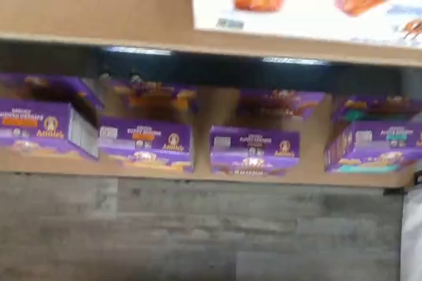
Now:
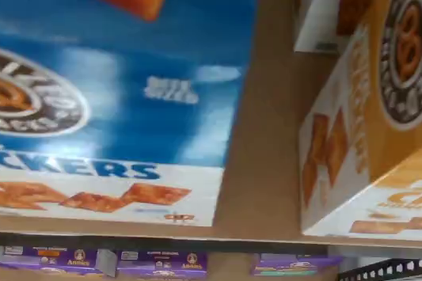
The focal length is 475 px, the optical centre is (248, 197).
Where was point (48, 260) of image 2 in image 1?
[143, 143]
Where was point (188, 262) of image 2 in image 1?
[281, 149]
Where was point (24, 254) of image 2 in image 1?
[118, 138]
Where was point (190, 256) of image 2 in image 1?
[282, 144]
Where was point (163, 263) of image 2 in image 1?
[256, 150]
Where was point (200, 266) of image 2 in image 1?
[293, 153]
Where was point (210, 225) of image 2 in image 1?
out of view
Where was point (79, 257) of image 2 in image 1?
[173, 142]
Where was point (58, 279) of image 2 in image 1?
[138, 171]
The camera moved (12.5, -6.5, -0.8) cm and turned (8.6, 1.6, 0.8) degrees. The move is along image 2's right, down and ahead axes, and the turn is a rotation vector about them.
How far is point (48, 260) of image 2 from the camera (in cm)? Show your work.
Match in image 1: (143, 143)
Lens distortion: small
Without the rotation = (143, 143) rotated by (-8.6, -1.6, -0.8) degrees = (129, 216)
Disparity in x = 129 − 48 = 81 px
Pixels from centre = 129 − 248 = -119 px
Depth = (focal length × move right − pixels from centre × move ahead) ÷ disparity = (475 × 12.5 − (-119) × (-0.8)) ÷ 81 = (5937.5 − 95.2) ÷ 81 = 5842.3 ÷ 81 = 72.1 cm
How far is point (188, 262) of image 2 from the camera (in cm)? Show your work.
Match in image 1: (281, 149)
Lens distortion: small
Without the rotation = (281, 149) rotated by (-8.6, -1.6, -0.8) degrees = (267, 220)
Disparity in x = 267 − 188 = 79 px
Pixels from centre = 267 − 248 = 19 px
Depth = (focal length × move right − pixels from centre × move ahead) ÷ disparity = (475 × 12.5 − 19 × (-0.8)) ÷ 79 = (5937.5 − (-15.2)) ÷ 79 = 5952.7 ÷ 79 = 75.4 cm
